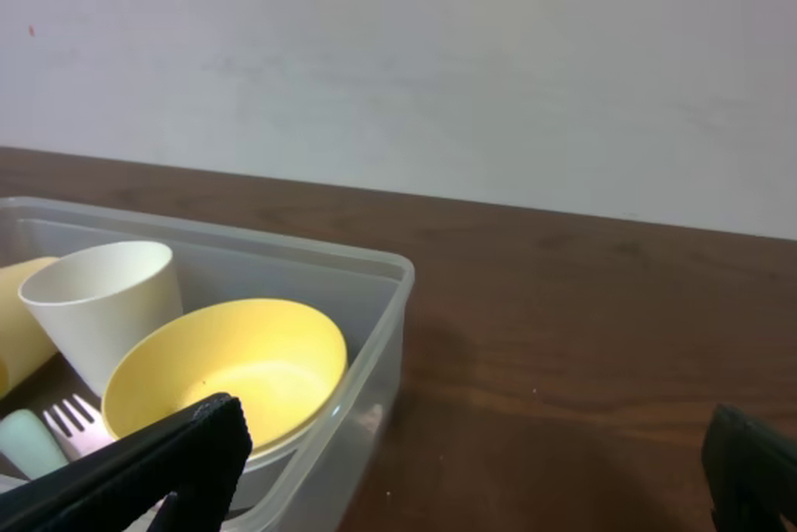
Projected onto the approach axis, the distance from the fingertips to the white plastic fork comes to 14 centimeters.
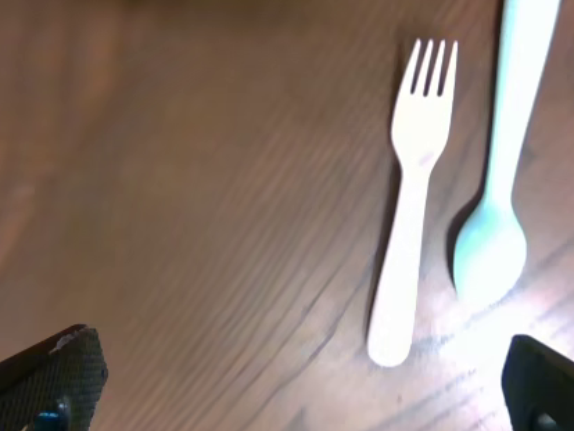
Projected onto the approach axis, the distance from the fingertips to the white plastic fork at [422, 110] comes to 13 centimeters.
